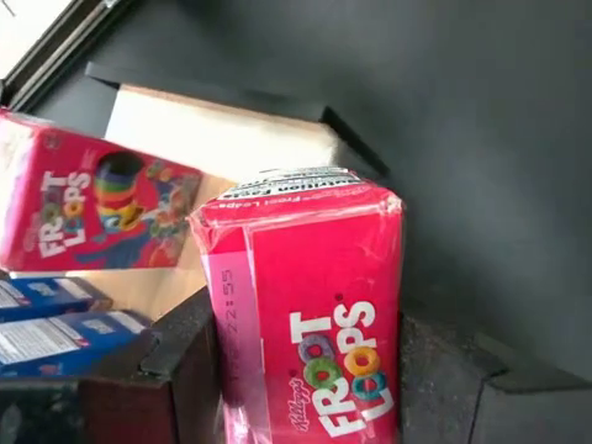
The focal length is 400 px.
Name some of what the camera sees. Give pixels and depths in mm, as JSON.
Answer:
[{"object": "held box", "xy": [311, 323], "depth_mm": 80}]

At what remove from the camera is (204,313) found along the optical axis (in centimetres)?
8.1

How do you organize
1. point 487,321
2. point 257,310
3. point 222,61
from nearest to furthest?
point 257,310 < point 487,321 < point 222,61

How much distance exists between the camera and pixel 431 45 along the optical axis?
0.371 meters

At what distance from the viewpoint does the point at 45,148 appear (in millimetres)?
177

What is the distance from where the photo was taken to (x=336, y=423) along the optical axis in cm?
8.4

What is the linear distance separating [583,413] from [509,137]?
33.9 cm

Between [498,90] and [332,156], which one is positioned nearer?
[332,156]

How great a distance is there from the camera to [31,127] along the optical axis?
0.174 metres

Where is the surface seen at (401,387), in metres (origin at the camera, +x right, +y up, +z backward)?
(0.022, -0.035, -0.087)

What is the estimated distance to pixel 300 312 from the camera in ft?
0.261

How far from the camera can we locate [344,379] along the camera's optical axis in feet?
0.271

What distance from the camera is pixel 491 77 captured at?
349 millimetres

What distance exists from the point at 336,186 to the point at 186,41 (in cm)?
46.5

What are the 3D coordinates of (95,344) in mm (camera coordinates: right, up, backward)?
(-119, -73, -226)

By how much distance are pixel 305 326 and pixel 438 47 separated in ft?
1.184

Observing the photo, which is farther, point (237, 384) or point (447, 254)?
point (447, 254)

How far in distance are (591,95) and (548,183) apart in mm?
72
